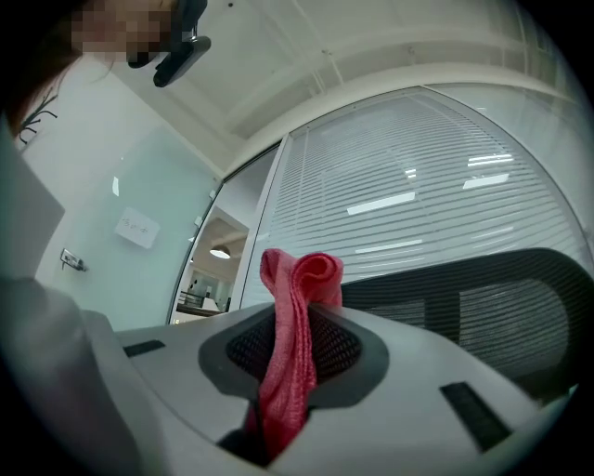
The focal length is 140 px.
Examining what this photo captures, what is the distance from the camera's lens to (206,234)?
3.086 metres

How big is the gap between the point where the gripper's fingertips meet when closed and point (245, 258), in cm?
42.6

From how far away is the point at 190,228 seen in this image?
1.056m

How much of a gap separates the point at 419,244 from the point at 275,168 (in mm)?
735

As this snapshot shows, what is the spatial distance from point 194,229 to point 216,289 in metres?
3.407

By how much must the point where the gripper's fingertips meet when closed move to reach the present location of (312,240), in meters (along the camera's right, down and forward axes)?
(0.049, -0.037, 0.296)

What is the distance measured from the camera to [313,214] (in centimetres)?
45.4

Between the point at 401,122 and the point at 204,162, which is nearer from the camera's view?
the point at 401,122

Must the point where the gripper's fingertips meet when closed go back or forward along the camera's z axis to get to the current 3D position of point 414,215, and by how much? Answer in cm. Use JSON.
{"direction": "forward", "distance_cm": 17.1}

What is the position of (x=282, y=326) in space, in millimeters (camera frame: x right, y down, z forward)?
(-10, 62, 85)

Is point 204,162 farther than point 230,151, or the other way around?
point 230,151

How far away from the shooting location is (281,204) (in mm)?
580

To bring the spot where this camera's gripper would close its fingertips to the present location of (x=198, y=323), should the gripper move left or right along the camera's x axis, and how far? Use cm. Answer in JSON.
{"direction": "left", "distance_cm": 4.4}

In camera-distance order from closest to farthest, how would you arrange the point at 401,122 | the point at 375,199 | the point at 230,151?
the point at 375,199 → the point at 401,122 → the point at 230,151

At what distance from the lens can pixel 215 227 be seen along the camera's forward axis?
3001 mm

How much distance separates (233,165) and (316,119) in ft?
3.406

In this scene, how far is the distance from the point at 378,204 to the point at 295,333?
14.77 inches

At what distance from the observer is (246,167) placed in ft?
4.085

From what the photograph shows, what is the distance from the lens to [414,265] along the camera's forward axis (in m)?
0.234

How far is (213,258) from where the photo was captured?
334.6 centimetres

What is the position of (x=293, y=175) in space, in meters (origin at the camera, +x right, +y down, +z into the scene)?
(-0.020, -0.292, 0.657)

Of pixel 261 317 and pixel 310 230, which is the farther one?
pixel 310 230

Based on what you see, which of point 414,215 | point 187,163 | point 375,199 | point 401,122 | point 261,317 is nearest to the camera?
point 261,317

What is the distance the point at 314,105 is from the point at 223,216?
1720 millimetres

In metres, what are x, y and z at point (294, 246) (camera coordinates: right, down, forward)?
(-0.010, 0.037, 0.424)

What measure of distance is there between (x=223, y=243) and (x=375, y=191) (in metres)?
3.608

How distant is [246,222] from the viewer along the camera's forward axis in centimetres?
192.2
